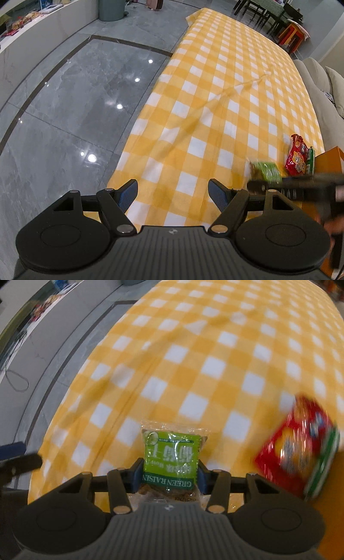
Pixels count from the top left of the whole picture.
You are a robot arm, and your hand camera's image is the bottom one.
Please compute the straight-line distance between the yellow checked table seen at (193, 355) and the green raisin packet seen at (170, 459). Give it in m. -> approx. 0.150 meters
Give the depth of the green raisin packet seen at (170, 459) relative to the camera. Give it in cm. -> approx. 12.1 centimeters
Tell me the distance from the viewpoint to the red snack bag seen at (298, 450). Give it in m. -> approx. 0.127 meters
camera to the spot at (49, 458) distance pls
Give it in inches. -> approx. 7.9 inches
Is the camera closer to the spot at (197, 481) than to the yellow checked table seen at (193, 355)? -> yes
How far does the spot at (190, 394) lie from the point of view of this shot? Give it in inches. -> approx. 7.5 inches
